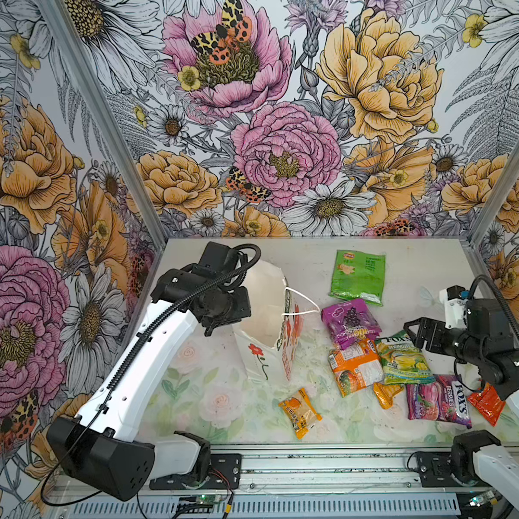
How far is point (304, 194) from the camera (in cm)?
111.4
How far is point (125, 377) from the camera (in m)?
0.421
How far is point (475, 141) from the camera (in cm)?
98.9
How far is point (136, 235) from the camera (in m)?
1.080
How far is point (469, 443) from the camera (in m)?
0.667
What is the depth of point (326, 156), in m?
1.017
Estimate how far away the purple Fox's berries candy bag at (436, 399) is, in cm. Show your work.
Physical size ≈ 15.3 cm
Endpoints: (406, 399), (467, 399)
Size in pixels = 467 − 406 = 61 px
Focal length ≈ 330 px
Depth = focal length × physical size / size in pixels = 330 × 15.3 / 61 = 82.8 cm
